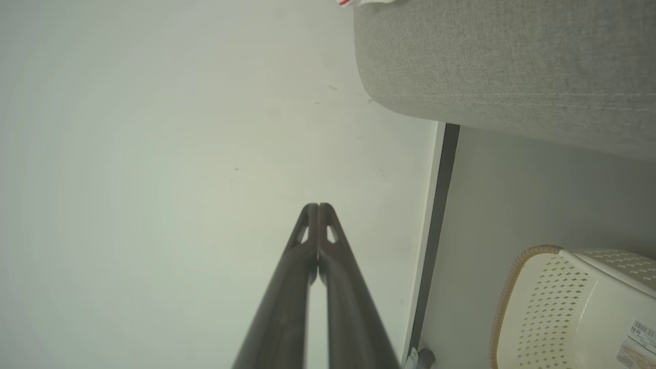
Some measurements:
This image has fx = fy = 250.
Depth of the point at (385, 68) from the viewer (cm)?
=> around 30.5 centimeters
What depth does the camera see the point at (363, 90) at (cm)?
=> around 57.6 centimeters
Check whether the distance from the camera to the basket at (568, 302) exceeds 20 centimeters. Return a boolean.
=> true
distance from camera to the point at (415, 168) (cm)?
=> around 67.2 centimeters
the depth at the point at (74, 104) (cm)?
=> around 50.7 centimeters
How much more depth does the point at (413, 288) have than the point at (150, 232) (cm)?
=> around 19.2 centimeters
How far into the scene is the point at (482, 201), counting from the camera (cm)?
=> around 60.8 centimeters
